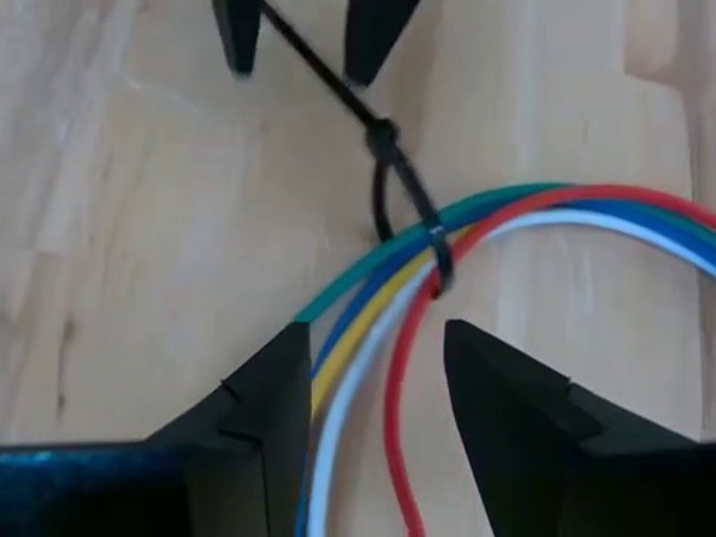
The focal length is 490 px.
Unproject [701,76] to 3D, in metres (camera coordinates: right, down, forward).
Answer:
(0.137, -0.077, 0.197)

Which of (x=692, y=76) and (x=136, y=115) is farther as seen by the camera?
(x=692, y=76)

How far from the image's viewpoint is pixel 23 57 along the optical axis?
5.64 inches

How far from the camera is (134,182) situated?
14.2 centimetres

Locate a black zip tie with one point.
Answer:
[409,209]

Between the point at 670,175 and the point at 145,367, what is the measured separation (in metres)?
0.193

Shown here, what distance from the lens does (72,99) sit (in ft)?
0.471

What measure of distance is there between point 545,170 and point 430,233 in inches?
2.19

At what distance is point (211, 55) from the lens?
15.7cm

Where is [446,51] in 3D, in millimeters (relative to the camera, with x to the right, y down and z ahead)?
(32, -78, 176)

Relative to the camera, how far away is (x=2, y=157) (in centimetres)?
13.6

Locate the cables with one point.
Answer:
[566,209]

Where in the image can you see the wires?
(364, 372)

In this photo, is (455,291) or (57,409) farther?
(455,291)

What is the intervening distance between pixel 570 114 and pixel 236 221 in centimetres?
12.7

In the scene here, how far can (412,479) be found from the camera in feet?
0.459

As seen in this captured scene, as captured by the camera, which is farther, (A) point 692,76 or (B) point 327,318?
(A) point 692,76

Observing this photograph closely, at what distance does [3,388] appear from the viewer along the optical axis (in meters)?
0.123

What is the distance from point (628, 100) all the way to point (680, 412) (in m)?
0.114

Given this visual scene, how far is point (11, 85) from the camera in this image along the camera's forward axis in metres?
0.141
